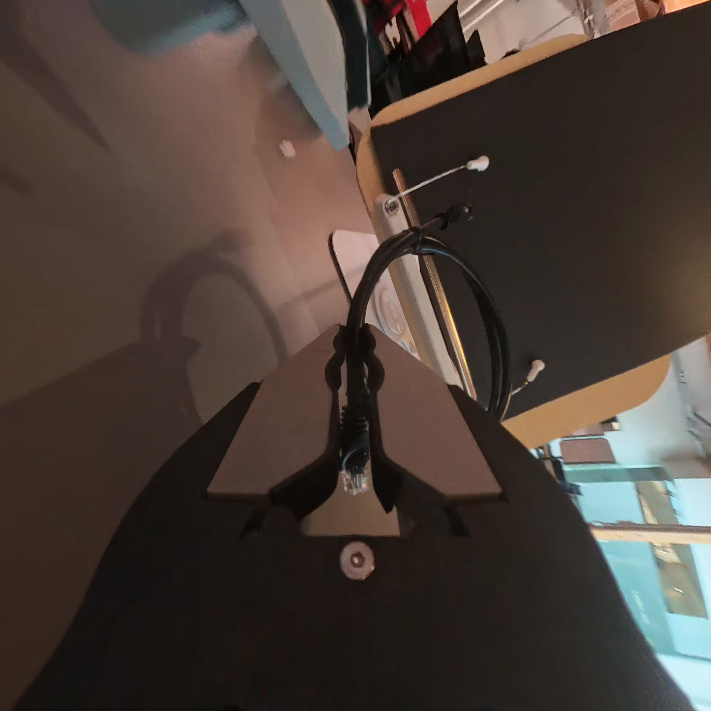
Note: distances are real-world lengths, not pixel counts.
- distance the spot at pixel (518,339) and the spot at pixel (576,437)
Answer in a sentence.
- The segment joining the spot at pixel (518,339) and the spot at pixel (576,437) has a length of 282.1 centimeters.
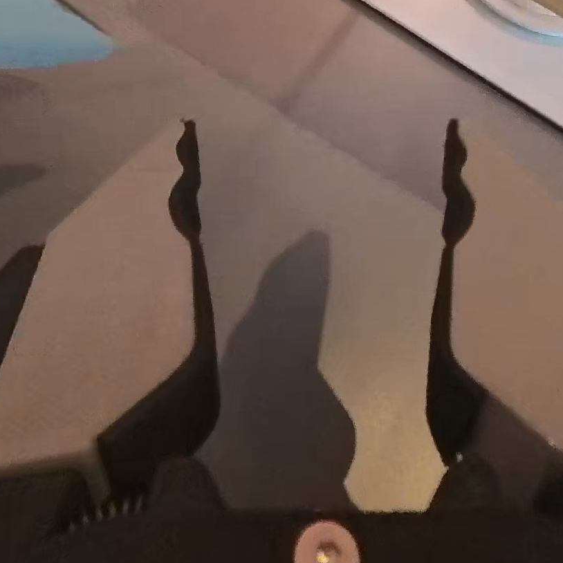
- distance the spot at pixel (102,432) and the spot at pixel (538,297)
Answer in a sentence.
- The segment joining the spot at pixel (102,432) and the spot at pixel (538,297) has a length of 6.1 centimeters.
